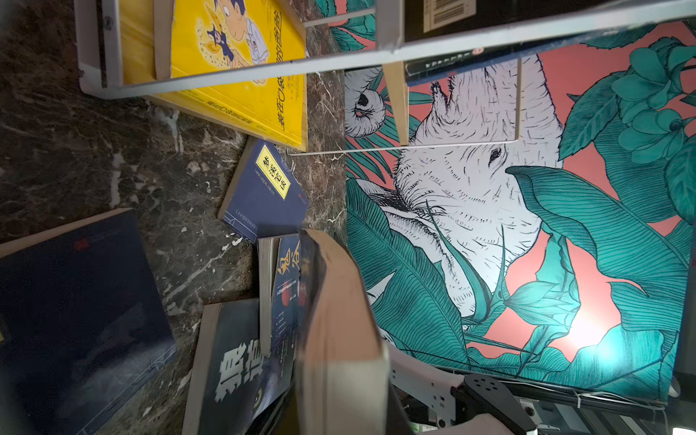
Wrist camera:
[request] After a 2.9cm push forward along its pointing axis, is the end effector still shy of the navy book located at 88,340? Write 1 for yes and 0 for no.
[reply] 1
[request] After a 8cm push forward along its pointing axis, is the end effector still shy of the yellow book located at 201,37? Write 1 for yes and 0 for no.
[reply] 1
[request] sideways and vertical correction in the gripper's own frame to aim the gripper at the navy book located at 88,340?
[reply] Left 16.7cm and down 5.8cm.
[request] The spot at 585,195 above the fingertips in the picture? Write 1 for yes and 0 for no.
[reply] 1.
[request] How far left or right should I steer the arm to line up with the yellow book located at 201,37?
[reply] Left 10.8cm.
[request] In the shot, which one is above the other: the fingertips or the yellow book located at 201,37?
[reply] The yellow book located at 201,37.
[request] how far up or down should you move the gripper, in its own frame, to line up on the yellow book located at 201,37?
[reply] Up 11.6cm.
